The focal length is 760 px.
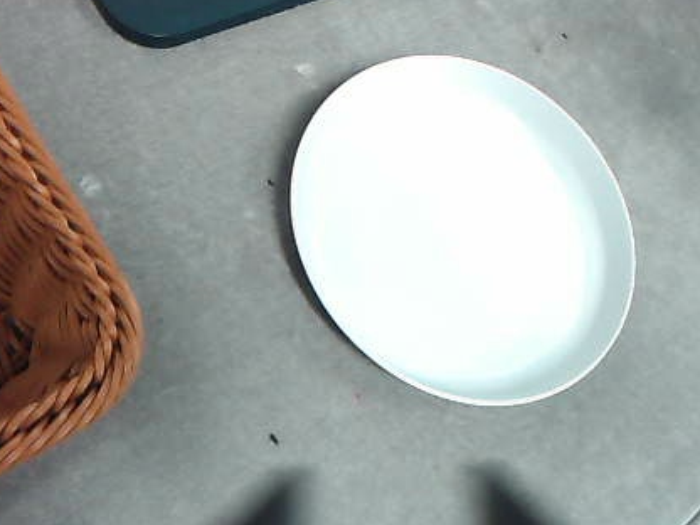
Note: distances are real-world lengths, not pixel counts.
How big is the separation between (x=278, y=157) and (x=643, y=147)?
22.5 centimetres

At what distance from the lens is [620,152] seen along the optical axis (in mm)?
449

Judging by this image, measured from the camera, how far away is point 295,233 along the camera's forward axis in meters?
0.350

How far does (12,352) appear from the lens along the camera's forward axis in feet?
1.011

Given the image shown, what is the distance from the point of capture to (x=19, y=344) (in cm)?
30.7

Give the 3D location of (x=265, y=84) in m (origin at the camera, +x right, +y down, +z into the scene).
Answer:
(-0.042, -0.089, 0.392)

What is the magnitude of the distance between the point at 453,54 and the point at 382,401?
0.206 meters

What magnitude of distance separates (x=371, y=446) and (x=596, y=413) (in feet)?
0.405

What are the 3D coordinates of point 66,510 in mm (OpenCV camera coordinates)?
(-109, 96, 297)

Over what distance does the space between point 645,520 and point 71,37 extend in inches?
14.16

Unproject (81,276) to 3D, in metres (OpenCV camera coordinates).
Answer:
(-0.091, 0.005, 0.266)

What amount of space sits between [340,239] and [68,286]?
136 mm

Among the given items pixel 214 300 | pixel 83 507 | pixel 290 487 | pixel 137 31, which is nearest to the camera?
pixel 83 507

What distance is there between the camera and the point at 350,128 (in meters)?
0.388

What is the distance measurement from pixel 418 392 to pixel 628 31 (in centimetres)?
28.5

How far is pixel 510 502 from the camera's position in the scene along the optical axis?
0.349 meters

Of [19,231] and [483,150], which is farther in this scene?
[483,150]

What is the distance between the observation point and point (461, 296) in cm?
37.8

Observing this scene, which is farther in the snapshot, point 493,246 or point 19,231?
point 493,246

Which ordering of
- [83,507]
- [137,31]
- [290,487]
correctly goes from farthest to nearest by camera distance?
[137,31] > [290,487] > [83,507]

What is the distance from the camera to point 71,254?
0.877 ft

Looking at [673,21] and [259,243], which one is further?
[673,21]

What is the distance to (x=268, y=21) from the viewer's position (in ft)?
1.333
